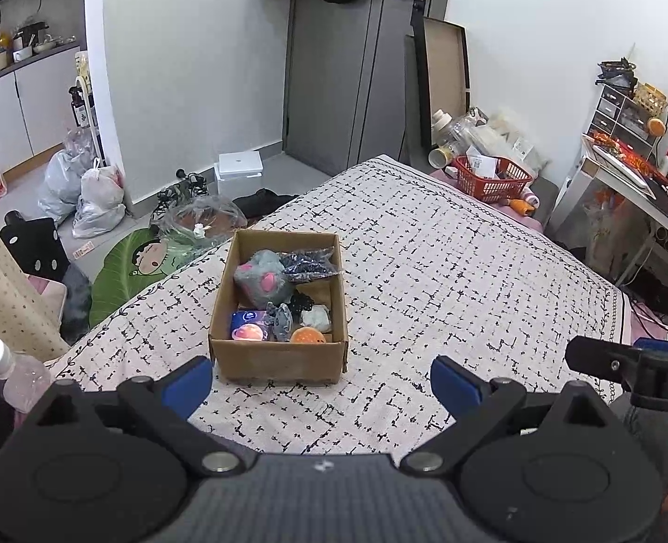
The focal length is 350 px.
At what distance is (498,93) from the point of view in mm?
1021

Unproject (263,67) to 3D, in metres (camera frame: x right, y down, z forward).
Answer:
(-0.328, -0.976, 1.439)

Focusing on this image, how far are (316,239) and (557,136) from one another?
99.6 cm

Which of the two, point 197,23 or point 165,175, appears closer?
point 197,23

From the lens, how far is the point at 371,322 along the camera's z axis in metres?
0.514

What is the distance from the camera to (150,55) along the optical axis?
3.239 feet

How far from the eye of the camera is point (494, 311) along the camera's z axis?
538 millimetres

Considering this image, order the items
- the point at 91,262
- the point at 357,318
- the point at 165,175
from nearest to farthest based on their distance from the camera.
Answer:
the point at 357,318 → the point at 91,262 → the point at 165,175

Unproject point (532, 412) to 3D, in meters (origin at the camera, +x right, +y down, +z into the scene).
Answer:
(0.056, 0.039, 0.080)

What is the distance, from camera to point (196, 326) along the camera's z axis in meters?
0.477

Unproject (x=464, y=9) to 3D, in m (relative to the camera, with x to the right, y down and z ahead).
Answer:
(0.471, -0.930, 0.912)

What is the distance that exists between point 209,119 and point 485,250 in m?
1.293

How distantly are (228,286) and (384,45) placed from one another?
4.097 ft

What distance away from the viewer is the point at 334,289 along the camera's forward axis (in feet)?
1.563

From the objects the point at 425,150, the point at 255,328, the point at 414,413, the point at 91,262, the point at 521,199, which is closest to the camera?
the point at 414,413

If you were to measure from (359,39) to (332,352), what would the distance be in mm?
1378

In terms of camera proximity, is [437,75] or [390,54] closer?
[437,75]

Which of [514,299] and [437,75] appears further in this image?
[437,75]

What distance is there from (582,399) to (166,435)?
10.8cm

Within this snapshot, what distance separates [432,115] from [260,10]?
3.240 feet

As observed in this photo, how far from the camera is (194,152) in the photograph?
1424 millimetres

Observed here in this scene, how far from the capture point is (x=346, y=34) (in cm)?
125.6

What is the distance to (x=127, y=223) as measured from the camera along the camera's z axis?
50.85 inches
